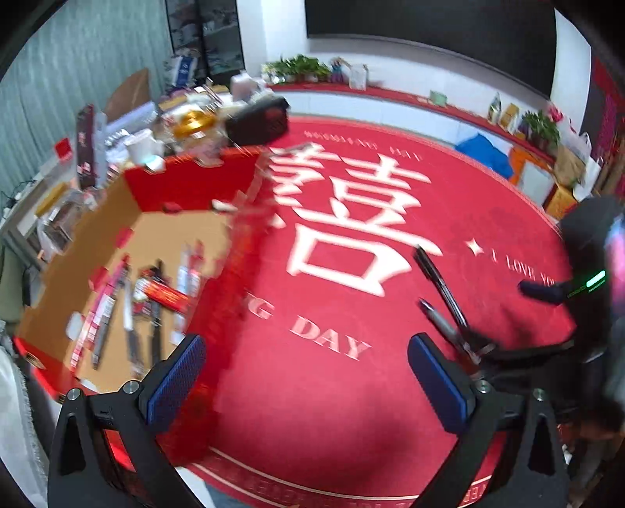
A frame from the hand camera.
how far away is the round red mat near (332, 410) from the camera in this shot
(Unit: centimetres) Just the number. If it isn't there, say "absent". 16.0
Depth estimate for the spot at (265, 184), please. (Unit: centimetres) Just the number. 23.4
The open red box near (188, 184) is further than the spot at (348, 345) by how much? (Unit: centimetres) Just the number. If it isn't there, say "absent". 8.4
